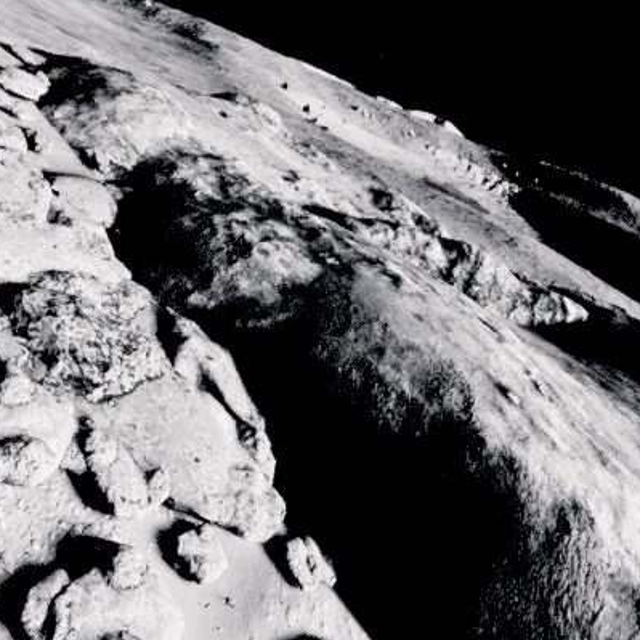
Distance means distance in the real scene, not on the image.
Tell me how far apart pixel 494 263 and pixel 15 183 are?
60.9 feet

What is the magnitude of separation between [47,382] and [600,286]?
60.0 metres

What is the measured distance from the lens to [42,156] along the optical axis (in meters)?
7.76

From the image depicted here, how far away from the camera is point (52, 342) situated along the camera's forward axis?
15.5 feet

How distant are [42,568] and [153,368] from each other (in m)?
2.18

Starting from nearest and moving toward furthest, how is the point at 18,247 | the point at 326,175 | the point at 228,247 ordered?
the point at 18,247 < the point at 228,247 < the point at 326,175

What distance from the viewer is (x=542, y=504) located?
6.36m

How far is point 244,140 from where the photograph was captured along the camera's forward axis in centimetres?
2462

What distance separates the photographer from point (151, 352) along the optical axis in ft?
18.2

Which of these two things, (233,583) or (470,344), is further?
(470,344)

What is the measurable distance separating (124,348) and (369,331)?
3.47m

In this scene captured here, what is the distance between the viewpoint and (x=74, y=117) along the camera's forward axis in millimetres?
9181

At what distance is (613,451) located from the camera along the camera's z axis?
9082 millimetres

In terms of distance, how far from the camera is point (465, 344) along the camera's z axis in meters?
8.48

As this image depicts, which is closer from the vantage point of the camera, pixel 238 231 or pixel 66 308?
pixel 66 308

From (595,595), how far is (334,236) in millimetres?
6633

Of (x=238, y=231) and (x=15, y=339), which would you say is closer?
(x=15, y=339)

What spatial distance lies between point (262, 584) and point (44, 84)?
9.39m

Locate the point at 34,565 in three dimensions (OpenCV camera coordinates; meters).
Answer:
(-2.05, 1.74, 3.58)

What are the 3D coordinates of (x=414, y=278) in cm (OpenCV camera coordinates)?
(187, -89, 1062)

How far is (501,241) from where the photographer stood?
49750mm

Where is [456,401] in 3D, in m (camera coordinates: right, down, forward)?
(1.71, 1.02, 6.86)

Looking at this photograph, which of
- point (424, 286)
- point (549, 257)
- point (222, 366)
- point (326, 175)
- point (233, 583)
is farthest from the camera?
point (549, 257)
